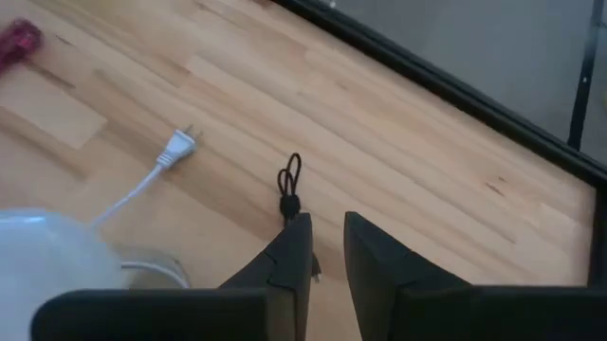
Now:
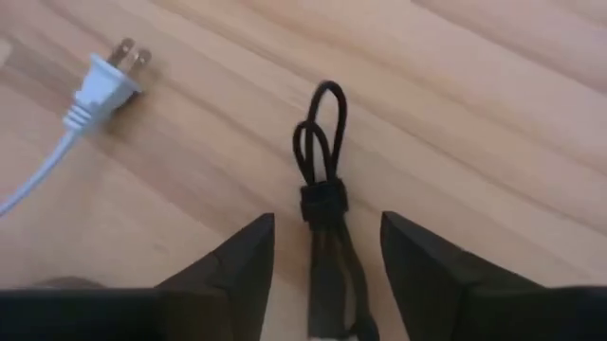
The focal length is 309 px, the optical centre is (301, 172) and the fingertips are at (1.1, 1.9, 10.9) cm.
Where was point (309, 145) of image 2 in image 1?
[286, 179]
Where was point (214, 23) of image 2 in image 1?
[236, 123]
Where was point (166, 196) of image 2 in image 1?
[207, 205]
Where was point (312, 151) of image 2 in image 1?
[287, 181]
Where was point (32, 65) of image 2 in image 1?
[121, 131]
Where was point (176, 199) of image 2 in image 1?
[213, 206]
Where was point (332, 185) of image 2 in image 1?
[295, 196]
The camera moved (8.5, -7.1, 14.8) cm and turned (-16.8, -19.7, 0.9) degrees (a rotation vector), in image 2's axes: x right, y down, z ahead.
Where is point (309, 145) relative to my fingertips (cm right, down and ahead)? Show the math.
Same point in image 1: (286, 179)
Lens distortion: small
Corrected for the turn = (286, 179) rotated by (16.8, 19.7, -0.9) degrees = (397, 83)
Disparity in x = 397 − 309 = 88 px
Pixels from centre = 397 − 301 = 96 px
Depth = (focal length × move right − pixels from centre × move ahead) ÷ disparity = (309 × 8.5 − 96 × 14.8) ÷ 88 = (2626.5 − 1420.8) ÷ 88 = 1205.7 ÷ 88 = 13.7 cm
Right of the camera = (x − centre x) × depth ÷ focal length = (309 − 301) × 13.7 ÷ 309 = 0.4 cm
Down from the camera = (y − centre y) × depth ÷ focal length = (145 − 172) × 13.7 ÷ 309 = -1.2 cm
From the fingertips = (right, down, depth) − fingertips = (0.4, -1.2, 13.7) − (1.1, 1.9, 10.9) = (-0.7, -3.1, 2.8) cm
Between the fingers? no
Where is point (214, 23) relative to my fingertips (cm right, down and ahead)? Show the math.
Same point in image 1: (236, 123)
Lens distortion: small
Corrected for the turn = (236, 123) rotated by (16.8, 19.7, -0.9) degrees = (342, 23)
Disparity in x = 342 − 214 = 128 px
Pixels from centre = 342 − 301 = 41 px
Depth = (focal length × move right − pixels from centre × move ahead) ÷ disparity = (309 × 8.5 − 41 × 14.8) ÷ 128 = (2626.5 − 606.8) ÷ 128 = 2019.7 ÷ 128 = 15.8 cm
Right of the camera = (x − centre x) × depth ÷ focal length = (214 − 301) × 15.8 ÷ 309 = -4.4 cm
Down from the camera = (y − centre y) × depth ÷ focal length = (23 − 172) × 15.8 ÷ 309 = -7.6 cm
From the fingertips = (right, down, depth) − fingertips = (-4.4, -7.6, 15.8) − (1.1, 1.9, 10.9) = (-5.5, -9.5, 4.9) cm
Between the fingers? no
